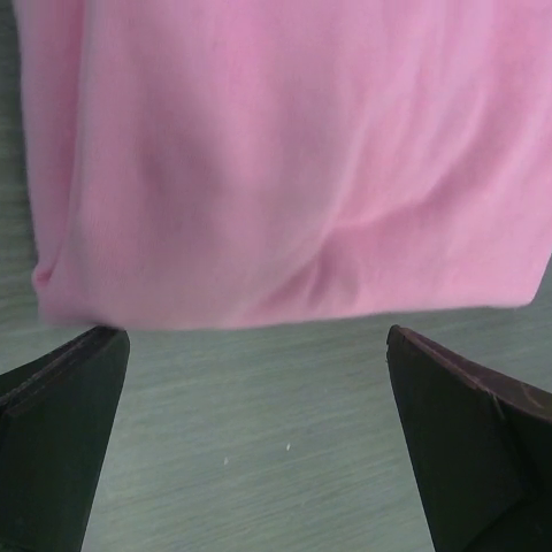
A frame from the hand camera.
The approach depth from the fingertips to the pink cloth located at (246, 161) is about 2.9 cm.
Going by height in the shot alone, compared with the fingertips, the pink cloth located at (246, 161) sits higher.
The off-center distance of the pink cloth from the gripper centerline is 0.2 cm to the left.
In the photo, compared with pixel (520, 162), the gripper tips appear lower.
